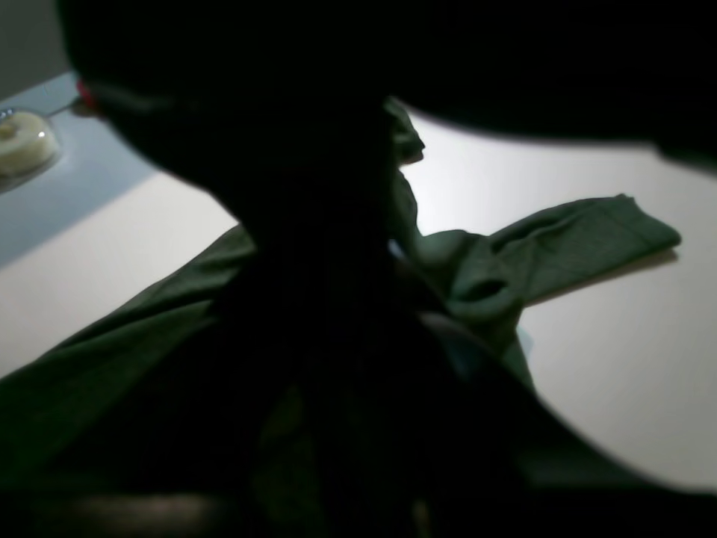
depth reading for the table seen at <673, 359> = 8.8 in
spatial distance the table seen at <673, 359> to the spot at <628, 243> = 3.0 in
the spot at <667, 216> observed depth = 11.1 in
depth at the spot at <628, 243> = 10.5 in
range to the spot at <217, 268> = 10.0 in
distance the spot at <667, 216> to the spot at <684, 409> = 5.4 in
